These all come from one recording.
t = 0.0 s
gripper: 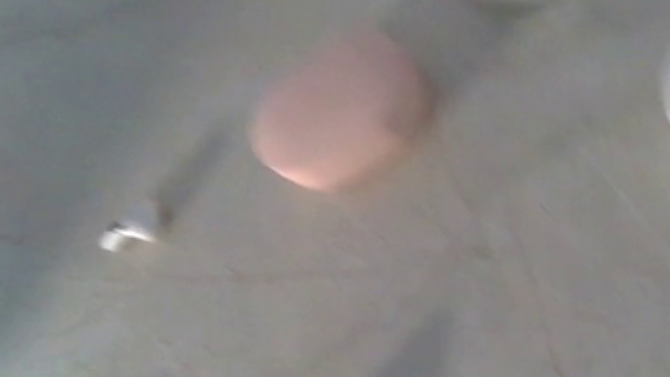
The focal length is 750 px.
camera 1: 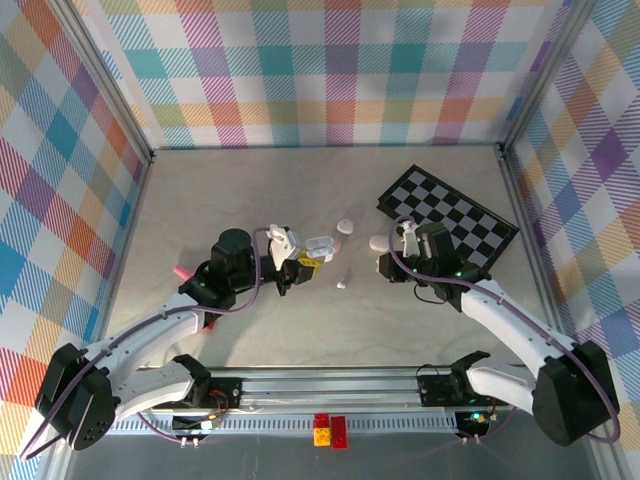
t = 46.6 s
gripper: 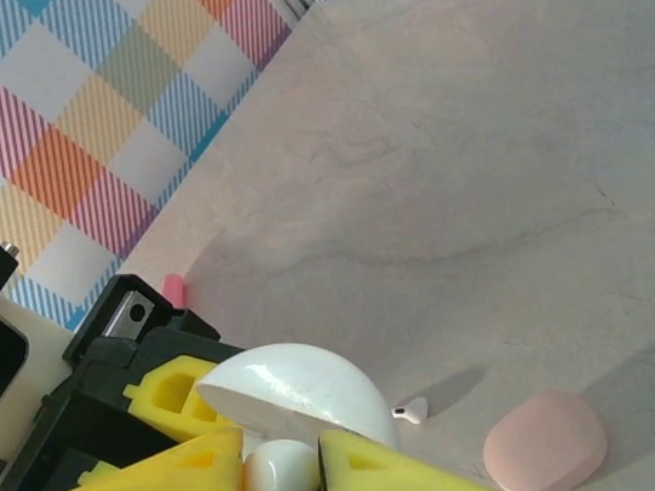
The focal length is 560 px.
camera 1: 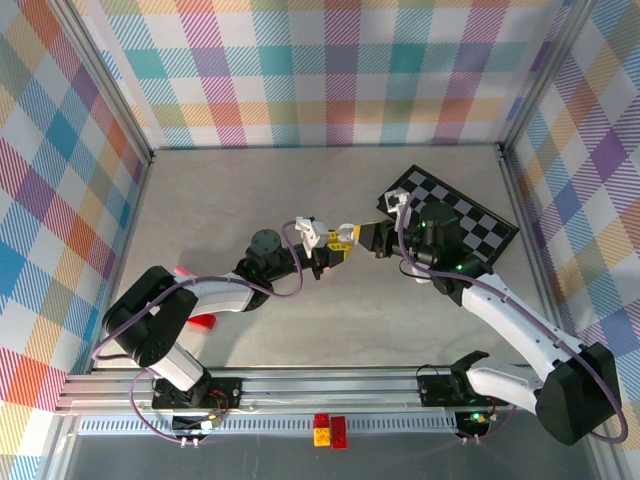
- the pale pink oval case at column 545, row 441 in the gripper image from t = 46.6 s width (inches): 2
